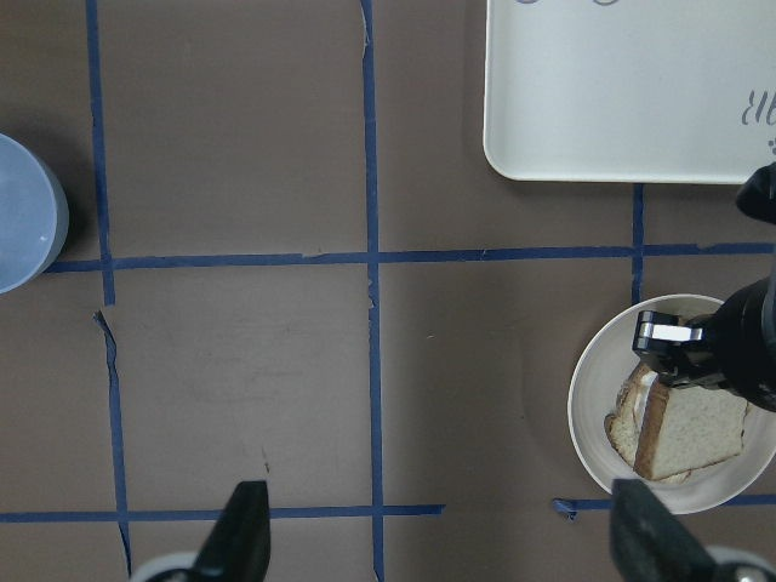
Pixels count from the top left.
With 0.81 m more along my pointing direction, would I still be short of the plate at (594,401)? No.
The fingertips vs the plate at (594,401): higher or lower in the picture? Lower.
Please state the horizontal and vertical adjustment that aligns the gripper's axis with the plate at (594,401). 0.172 m to the right, then 0.082 m down.
